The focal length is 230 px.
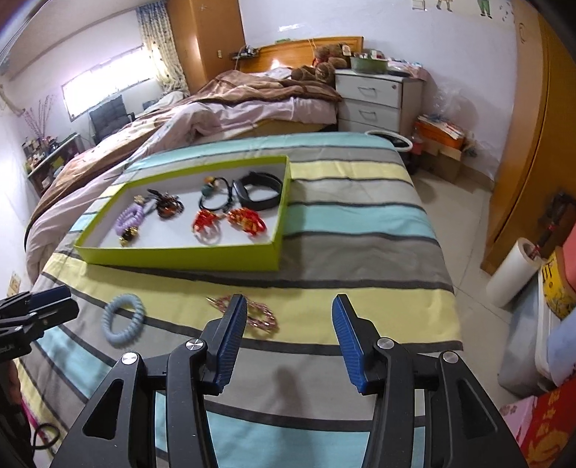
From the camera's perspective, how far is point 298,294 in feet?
0.554

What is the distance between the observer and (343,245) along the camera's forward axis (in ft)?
0.642

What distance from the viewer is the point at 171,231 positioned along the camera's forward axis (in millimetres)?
239

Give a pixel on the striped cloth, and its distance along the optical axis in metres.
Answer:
[363, 225], 0.211 metres

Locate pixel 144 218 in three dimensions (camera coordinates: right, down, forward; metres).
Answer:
(-0.197, -0.023, 0.268)

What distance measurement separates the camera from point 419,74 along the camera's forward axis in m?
0.924

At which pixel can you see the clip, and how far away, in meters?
(262,315), 0.158 meters

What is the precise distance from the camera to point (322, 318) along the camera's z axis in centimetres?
15.2

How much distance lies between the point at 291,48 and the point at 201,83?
3.637 ft

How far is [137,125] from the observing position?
133.9 cm

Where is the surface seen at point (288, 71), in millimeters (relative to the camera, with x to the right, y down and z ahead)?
(2, -1279, 1461)

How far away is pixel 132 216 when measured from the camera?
27.7cm

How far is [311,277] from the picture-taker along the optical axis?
0.178 metres

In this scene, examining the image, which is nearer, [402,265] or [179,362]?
[179,362]

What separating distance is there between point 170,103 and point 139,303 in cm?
273.9

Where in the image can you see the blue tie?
(122,299)

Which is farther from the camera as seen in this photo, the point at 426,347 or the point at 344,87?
the point at 344,87

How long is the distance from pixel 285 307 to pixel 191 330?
7.6 centimetres

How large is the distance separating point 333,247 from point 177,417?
0.174 metres

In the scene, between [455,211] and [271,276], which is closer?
[271,276]

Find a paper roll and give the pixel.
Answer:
(511, 273)
